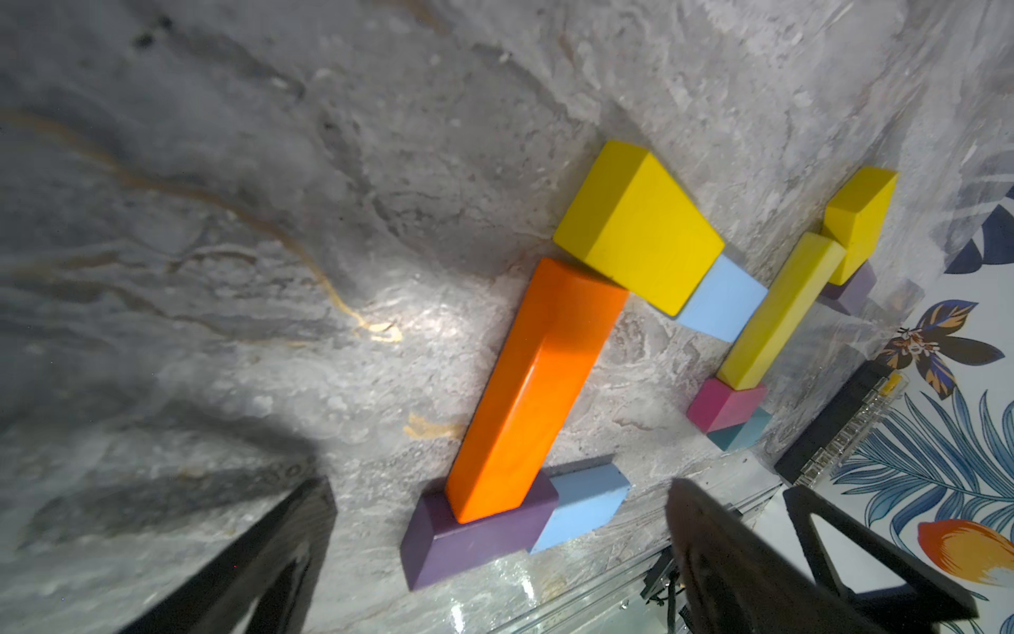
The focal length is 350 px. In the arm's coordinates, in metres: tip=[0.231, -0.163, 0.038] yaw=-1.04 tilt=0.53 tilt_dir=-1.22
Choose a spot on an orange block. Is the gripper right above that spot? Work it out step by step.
Orange block: at (535, 384)
Going straight down, the gripper lands at: (453, 418)
Gap right in the image ≈ 0.022 m
Gap up in the image ≈ 0.016 m
Image right, in the arm's axes = (cos(yaw), sin(yaw)) = (cos(-1.04), sin(-1.04)) = (0.506, -0.862)
Image up, in the arm's axes = (-sin(yaw), cos(yaw)) = (0.862, 0.506)
Move = gap right × image right + gap up × image up = 0.022 × (0.506, -0.862) + 0.016 × (0.862, 0.506) = (0.025, -0.011) m
New position = tip + move = (0.231, -0.163) + (0.025, -0.011) = (0.256, -0.174) m
Length of the move = √(0.025² + (-0.011)²) = 0.027 m
Lined up (within 0.02 m)? 0.027 ≥ 0.02, so no
